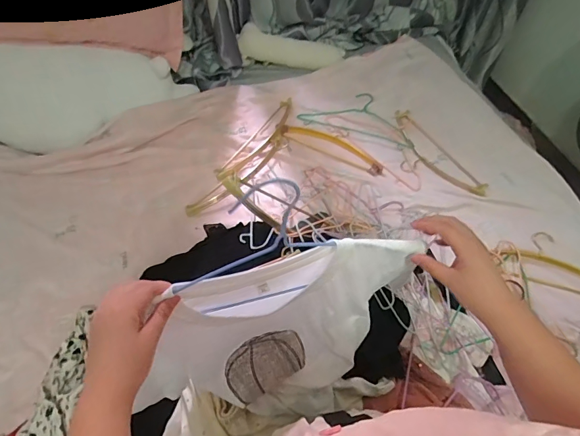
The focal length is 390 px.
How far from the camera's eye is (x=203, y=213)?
1055 mm

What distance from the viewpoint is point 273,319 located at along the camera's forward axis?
1.836ft

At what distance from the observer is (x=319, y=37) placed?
1.390 m

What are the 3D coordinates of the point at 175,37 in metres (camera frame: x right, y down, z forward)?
(-0.346, -0.542, 1.175)

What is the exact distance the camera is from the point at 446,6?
144.0 centimetres

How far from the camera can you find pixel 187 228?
40.46 inches

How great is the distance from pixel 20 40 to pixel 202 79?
0.508 metres

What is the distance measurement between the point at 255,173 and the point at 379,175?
35.6cm

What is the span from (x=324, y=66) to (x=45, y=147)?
91.4 centimetres

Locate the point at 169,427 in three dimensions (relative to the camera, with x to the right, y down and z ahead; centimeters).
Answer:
(-20.6, 35.9, 67.0)

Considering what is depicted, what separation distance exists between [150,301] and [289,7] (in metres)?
1.208

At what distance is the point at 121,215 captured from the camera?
106.2 cm

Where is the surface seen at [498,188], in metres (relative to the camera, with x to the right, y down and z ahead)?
(0.574, -0.081, 1.075)

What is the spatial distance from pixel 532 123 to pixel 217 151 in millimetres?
1333

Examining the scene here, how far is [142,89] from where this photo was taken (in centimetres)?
118.5

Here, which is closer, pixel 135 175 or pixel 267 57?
pixel 135 175

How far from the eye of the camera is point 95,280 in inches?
37.82

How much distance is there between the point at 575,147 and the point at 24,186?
1.898m

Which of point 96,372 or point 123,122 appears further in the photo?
point 123,122

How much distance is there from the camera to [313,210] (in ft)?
3.537

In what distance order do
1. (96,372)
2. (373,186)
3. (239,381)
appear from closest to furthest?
(96,372)
(239,381)
(373,186)

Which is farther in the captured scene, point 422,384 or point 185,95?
point 185,95

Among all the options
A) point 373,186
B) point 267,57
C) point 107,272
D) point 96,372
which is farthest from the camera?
point 267,57
